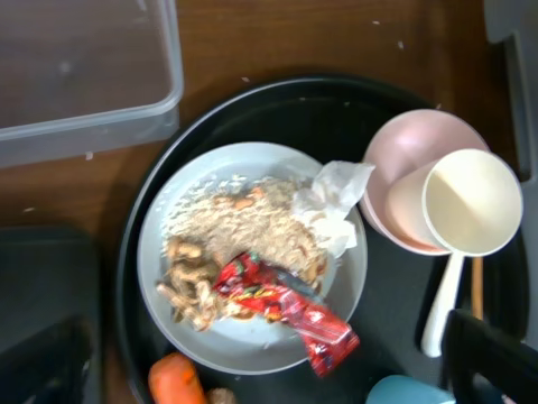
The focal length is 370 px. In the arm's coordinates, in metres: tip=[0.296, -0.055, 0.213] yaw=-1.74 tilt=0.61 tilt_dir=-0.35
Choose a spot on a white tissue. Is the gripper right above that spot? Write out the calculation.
White tissue: pixel (322, 202)
Where the gripper would land: (236, 282)
Offset right in the image ≈ 0.066 m
Offset up in the image ≈ 0.062 m
Image right, in the arm's axes = (cos(yaw), sin(yaw)) = (cos(-1.74), sin(-1.74)) = (-0.168, -0.986)
Image up, in the arm's axes = (-sin(yaw), cos(yaw)) = (0.986, -0.168)
Move = offset right × image right + offset up × image up = 0.066 × (-0.168, -0.986) + 0.062 × (0.986, -0.168) = (0.050, -0.075) m
Target = tip + move = (0.296, -0.055) + (0.050, -0.075) = (0.346, -0.130) m
Length of the move = √(0.050² + (-0.075)²) = 0.090 m
Lined up (within 0.02 m)? 0.090 ≥ 0.02, so no
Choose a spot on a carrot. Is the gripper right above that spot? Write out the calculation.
Carrot: pixel (175, 387)
Where the gripper would land: (236, 282)
Offset right in the image ≈ -0.043 m
Offset up in the image ≈ -0.075 m
Image right, in the arm's axes = (cos(yaw), sin(yaw)) = (cos(-1.74), sin(-1.74)) = (-0.168, -0.986)
Image up, in the arm's axes = (-sin(yaw), cos(yaw)) = (0.986, -0.168)
Move = offset right × image right + offset up × image up = -0.043 × (-0.168, -0.986) + (-0.075) × (0.986, -0.168) = (-0.067, 0.055) m
Target = tip + move = (0.296, -0.055) + (-0.067, 0.055) = (0.229, 0.000) m
Length of the move = √((-0.067)² + 0.055²) = 0.087 m
Lined up (within 0.02 m)? 0.087 ≥ 0.02, so no
